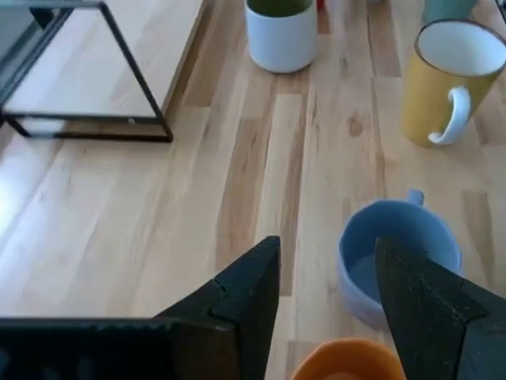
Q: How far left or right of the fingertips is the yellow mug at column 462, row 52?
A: About 0.168 metres to the right, I think.
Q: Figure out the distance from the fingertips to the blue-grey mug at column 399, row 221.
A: Distance is 0.188 metres.
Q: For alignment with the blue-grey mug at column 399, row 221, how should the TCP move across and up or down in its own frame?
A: Move the gripper 0.070 metres to the right and 0.063 metres down.
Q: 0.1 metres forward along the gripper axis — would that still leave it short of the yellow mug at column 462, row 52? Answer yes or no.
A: Yes.
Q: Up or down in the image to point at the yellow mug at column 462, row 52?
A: Direction: up.
